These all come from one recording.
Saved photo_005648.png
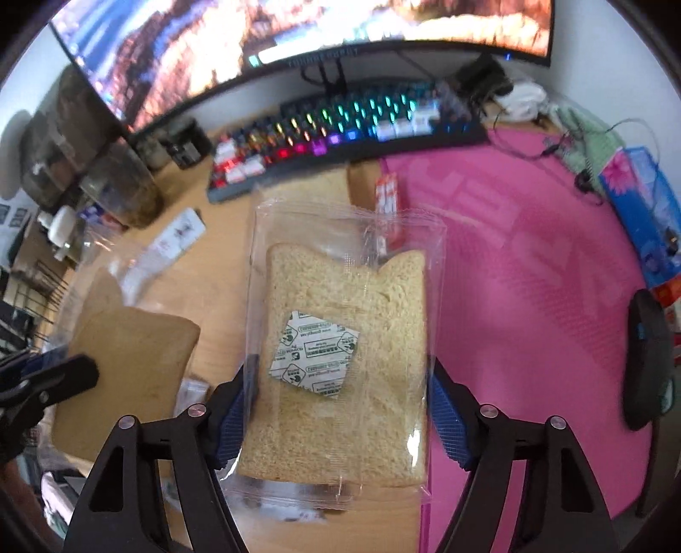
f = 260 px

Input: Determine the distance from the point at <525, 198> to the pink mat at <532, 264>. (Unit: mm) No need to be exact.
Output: 71 millimeters
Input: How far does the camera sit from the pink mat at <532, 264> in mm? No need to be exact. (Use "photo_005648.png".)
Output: 161 millimeters
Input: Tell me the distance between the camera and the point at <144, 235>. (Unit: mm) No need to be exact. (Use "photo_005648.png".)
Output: 284 millimeters
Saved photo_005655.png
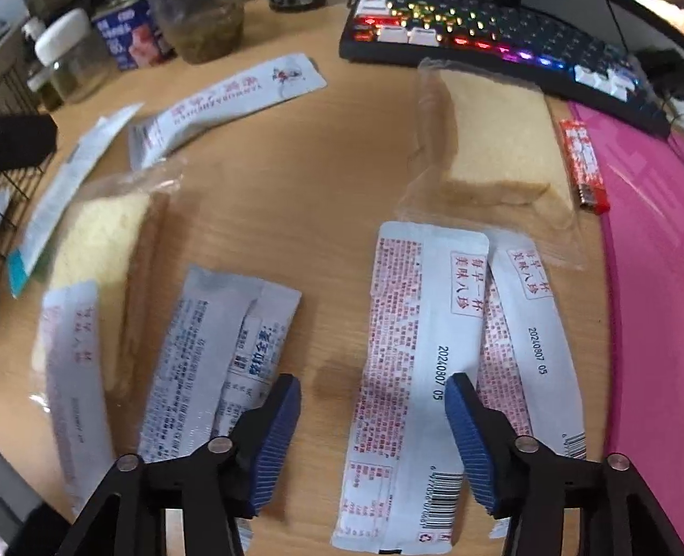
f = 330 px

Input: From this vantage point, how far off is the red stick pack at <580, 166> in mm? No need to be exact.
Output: 162 millimeters
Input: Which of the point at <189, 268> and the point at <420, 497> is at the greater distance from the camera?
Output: The point at <189, 268>
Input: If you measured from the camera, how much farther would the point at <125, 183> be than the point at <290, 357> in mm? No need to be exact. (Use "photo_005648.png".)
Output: 129 millimeters
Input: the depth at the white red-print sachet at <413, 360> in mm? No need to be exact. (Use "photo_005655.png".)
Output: 127 millimeters
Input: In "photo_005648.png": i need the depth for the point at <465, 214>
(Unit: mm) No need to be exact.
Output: 191 millimeters
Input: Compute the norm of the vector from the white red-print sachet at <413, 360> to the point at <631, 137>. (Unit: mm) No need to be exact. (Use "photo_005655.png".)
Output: 273 millimeters
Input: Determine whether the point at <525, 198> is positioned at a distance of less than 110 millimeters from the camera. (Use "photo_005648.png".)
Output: No
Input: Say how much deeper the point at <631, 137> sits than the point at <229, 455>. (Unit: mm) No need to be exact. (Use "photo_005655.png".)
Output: 111 millimeters
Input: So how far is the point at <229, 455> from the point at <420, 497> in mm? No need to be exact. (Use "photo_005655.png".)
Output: 80 millimeters
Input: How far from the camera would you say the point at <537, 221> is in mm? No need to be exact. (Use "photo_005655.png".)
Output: 158 millimeters
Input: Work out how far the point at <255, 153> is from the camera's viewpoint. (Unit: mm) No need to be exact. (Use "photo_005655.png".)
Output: 186 millimeters
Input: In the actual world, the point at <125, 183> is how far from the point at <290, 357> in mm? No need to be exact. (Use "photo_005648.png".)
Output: 316 millimeters
